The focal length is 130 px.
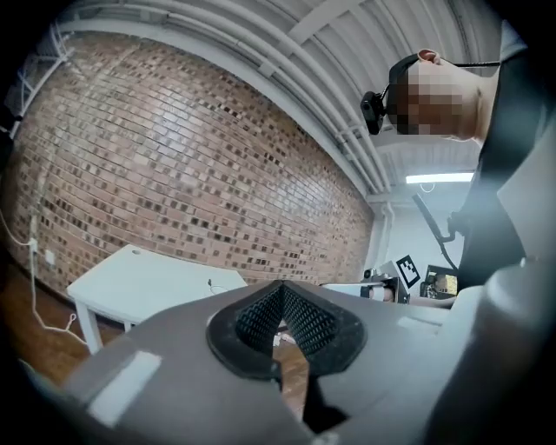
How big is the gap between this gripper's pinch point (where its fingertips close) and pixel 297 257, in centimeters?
133.1

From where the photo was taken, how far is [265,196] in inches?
43.67

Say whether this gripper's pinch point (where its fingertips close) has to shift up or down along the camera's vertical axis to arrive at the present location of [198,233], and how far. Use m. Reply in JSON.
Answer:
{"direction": "down", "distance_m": 0.049}

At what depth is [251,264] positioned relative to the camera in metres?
1.064

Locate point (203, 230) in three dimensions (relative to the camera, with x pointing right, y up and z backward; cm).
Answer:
(-52.0, -8.5, -83.9)

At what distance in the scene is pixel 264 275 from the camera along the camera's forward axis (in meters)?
1.142

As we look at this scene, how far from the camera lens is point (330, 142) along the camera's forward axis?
5.410 feet

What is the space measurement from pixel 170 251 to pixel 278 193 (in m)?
0.965

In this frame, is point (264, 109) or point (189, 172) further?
point (264, 109)

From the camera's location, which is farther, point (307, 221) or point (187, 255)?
point (307, 221)

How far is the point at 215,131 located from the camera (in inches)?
32.30

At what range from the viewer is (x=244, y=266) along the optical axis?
40.43 inches

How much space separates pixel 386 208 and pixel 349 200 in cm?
113.5

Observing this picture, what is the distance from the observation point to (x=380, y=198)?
90.00 inches

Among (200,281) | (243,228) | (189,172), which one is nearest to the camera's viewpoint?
(200,281)

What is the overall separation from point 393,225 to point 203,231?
3.407 meters

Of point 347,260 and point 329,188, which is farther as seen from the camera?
point 347,260

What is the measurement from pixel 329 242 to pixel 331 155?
1.226 metres

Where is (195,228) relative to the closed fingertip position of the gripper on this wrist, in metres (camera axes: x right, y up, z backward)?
(-0.576, -0.012, -0.694)

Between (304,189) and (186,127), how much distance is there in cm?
119.4

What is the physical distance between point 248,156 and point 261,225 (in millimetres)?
578

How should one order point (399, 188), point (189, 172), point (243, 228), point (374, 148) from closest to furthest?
1. point (189, 172)
2. point (243, 228)
3. point (374, 148)
4. point (399, 188)

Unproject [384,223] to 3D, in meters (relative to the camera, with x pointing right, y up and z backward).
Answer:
(2.390, -0.120, -2.492)

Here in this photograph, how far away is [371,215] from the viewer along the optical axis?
279.2 cm

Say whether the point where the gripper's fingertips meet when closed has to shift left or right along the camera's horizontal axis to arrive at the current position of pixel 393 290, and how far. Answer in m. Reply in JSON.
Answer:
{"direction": "right", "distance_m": 0.171}

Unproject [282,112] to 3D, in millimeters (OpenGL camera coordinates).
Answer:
(45, 1113, -1156)

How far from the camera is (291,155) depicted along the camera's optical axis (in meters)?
1.249
